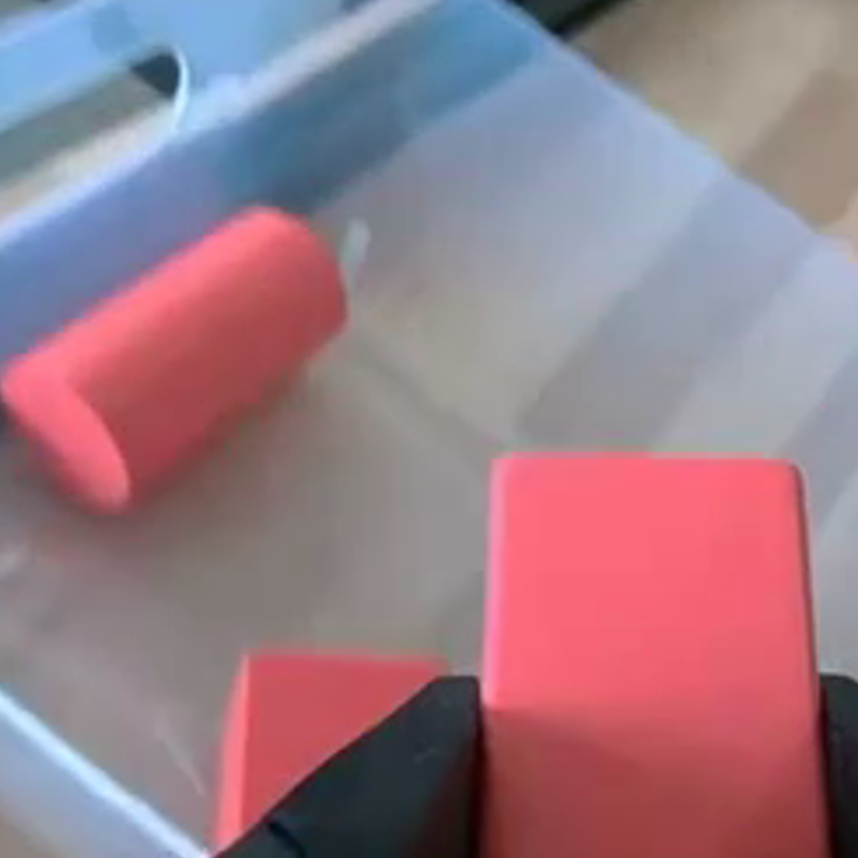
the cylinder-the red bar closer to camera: the red bar
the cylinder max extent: 7 centimeters
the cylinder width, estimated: 3 centimeters
